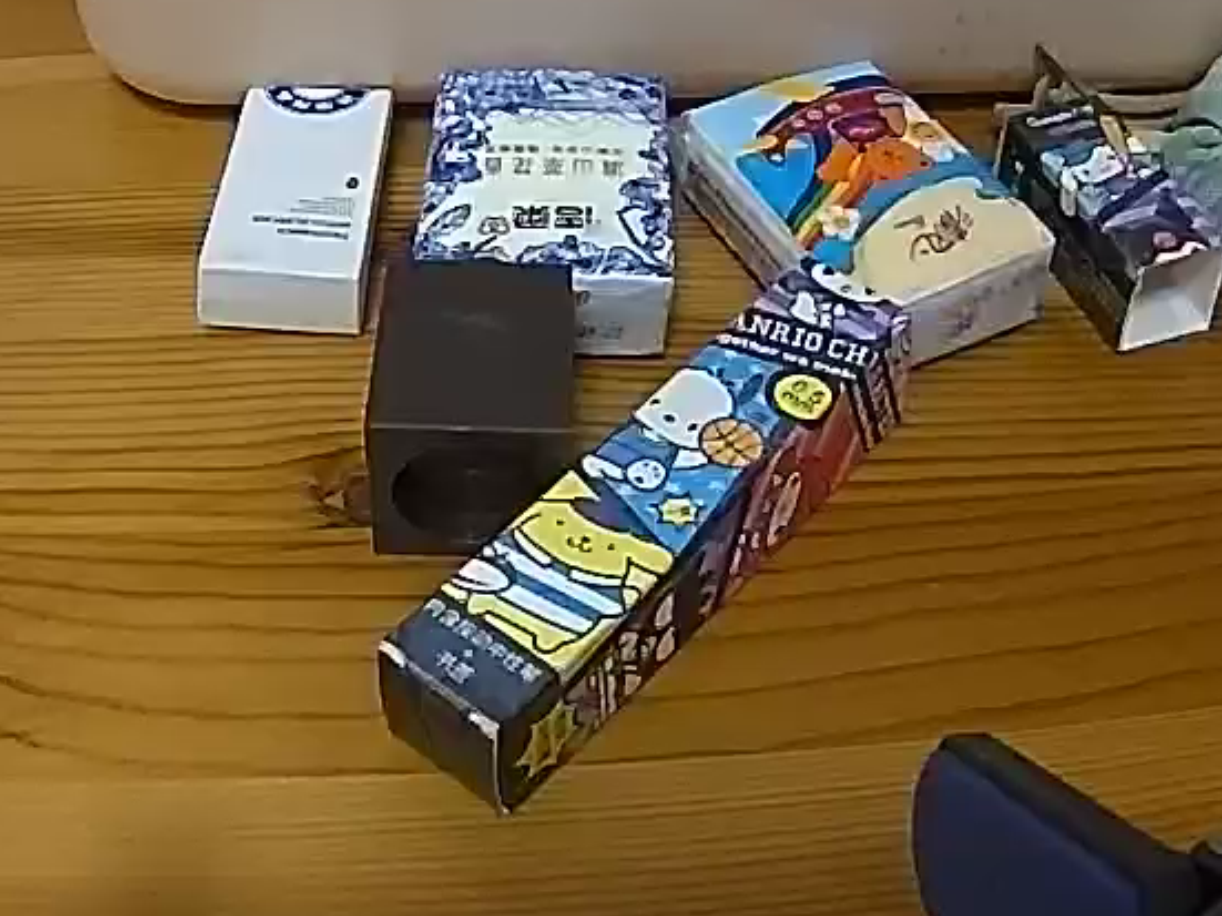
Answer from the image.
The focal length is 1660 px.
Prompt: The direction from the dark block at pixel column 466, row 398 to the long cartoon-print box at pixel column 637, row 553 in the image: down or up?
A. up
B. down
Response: B

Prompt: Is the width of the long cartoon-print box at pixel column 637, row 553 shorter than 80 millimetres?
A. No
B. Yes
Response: B

